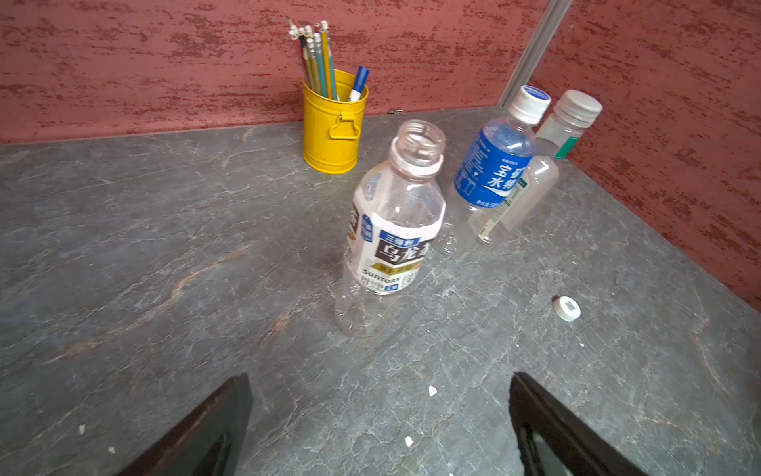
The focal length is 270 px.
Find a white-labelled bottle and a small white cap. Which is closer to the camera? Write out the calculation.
White-labelled bottle: at (397, 212), depth ≈ 16.3 cm
Small white cap: at (532, 101), depth ≈ 24.6 cm
Depths: 16.3 < 24.6
Closer to the camera: white-labelled bottle
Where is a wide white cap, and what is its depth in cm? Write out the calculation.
Position in the image: (577, 108)
Opposite edges: (561, 97), (595, 119)
Size in the image = √((595 - 561)² + (119 - 97)²) = 40 px
Physical size ≈ 4.1 cm
Depth = focal length · physical size / size in the image = 270 · 4.1 / 40 = 27.7 cm
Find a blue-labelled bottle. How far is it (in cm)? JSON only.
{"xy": [495, 162], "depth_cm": 27.6}
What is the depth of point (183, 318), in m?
0.264
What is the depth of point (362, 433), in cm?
23.9
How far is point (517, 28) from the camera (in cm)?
65.2
